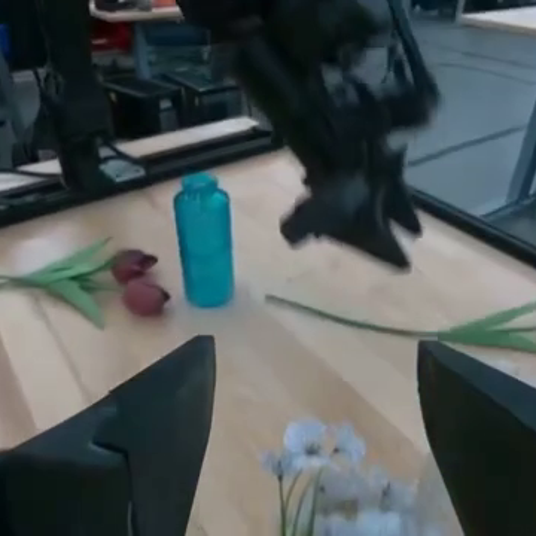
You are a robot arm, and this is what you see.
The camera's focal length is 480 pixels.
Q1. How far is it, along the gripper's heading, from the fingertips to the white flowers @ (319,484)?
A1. Close to 17.4 centimeters.

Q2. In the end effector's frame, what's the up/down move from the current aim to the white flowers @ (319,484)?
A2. Estimate: 21.0 centimeters down.

